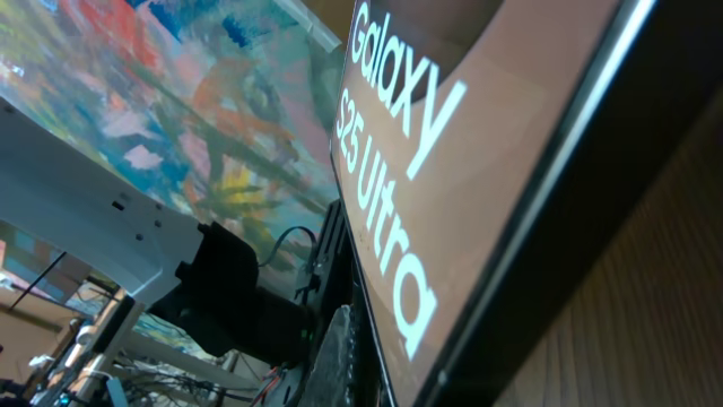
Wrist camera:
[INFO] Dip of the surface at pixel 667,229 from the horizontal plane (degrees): 0 deg
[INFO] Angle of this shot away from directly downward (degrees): 61 deg
